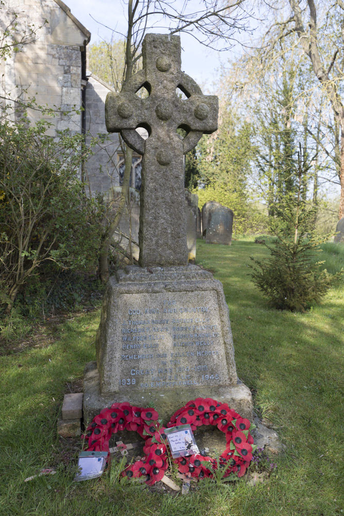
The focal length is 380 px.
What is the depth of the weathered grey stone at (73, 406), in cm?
282.2
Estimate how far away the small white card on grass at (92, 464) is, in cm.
239.3
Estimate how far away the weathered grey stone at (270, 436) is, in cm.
282.2
